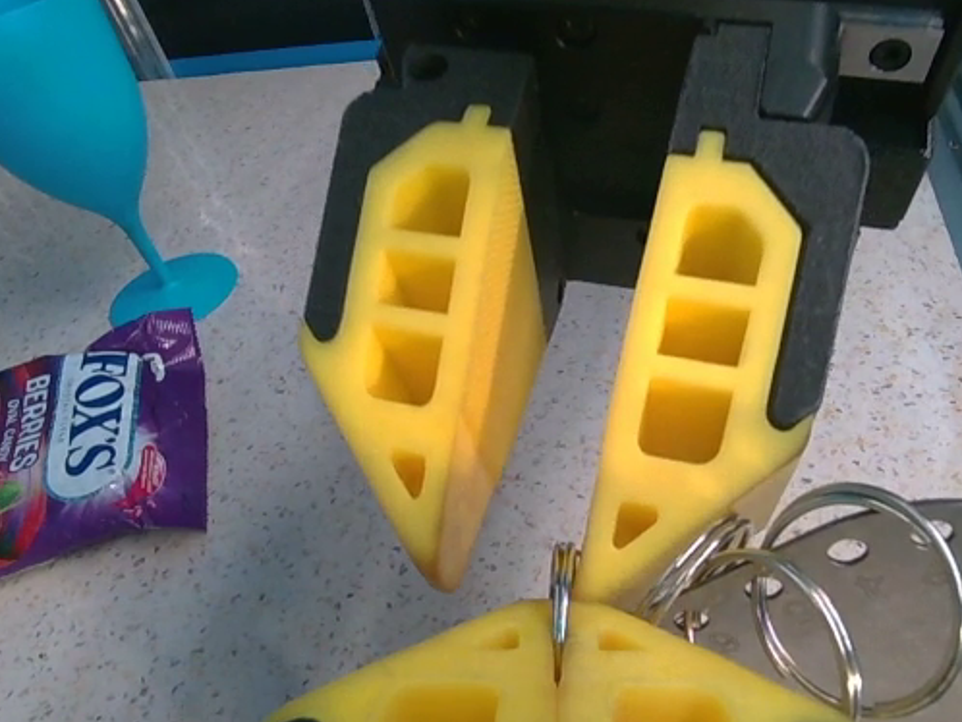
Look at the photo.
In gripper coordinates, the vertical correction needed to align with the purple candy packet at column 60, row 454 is 3.9in down.
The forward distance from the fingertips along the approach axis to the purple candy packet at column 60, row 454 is 7.4in.
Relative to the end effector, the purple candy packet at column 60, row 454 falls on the left.
